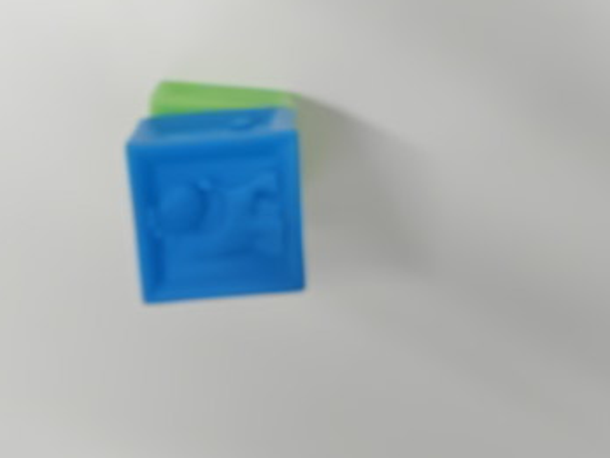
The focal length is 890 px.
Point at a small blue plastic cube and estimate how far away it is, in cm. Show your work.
Position in the image: (214, 174)
Opposite edges: (135, 210), (298, 197)
Span in pixels = √((298 - 135)² + (210 - 197)²) = 164 px
Physical span ≈ 5.2 cm
Depth = focal length · physical span / span in pixels = 890 · 5.2 / 164 = 28.2 cm
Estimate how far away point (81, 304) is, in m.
0.401
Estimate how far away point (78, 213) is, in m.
0.389
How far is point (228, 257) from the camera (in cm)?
28.6
